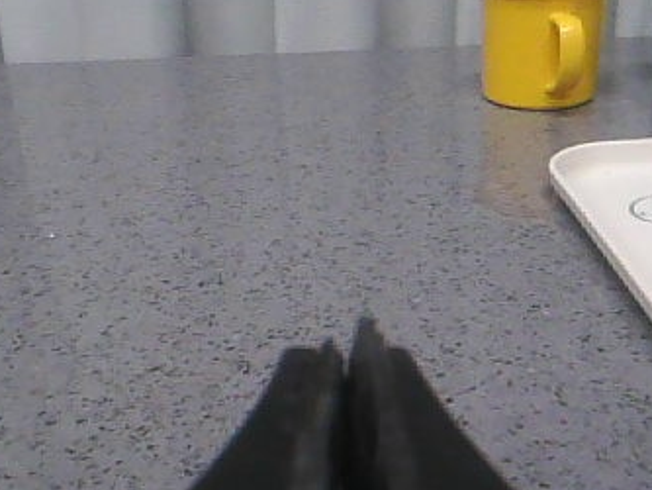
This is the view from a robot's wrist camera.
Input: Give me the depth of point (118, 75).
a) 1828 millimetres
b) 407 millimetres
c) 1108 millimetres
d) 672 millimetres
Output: d
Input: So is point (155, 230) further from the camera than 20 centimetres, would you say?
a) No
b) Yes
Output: b
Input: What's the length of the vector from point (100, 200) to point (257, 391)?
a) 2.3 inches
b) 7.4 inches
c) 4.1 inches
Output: b
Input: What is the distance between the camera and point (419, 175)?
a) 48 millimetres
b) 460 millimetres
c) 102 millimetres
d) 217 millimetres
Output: b
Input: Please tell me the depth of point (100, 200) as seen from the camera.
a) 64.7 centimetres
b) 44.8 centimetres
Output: b
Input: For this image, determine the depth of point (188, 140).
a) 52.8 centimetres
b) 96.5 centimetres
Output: a
